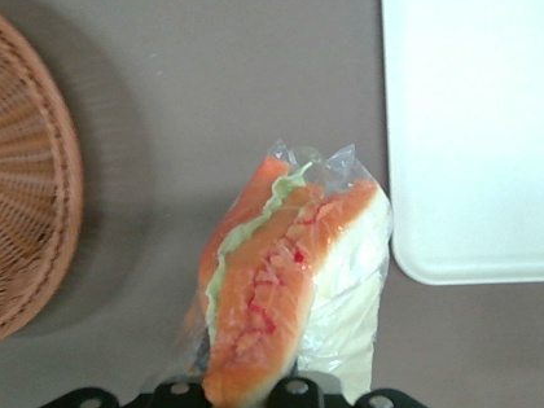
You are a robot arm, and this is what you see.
Input: Range to the point at (x=196, y=189)?
Output: 16.2 inches
Input: I want to know how far the point at (x=62, y=14) is from the camera.
Output: 15.7 inches
Input: Find a wrapped sandwich. Give the pixel, then the depth in inches. Not visible? Then just say 'None'.
Output: (x=286, y=279), 5.5 inches
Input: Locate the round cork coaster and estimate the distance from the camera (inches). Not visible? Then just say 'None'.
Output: None
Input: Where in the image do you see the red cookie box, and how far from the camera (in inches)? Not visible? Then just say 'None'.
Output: None
